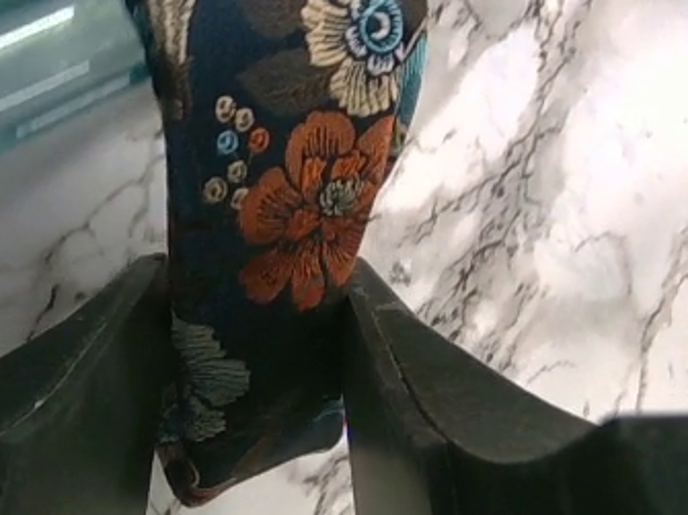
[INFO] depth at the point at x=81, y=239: 15.7 cm
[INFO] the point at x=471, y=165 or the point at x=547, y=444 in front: the point at x=547, y=444
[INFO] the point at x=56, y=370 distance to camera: 9.1 cm
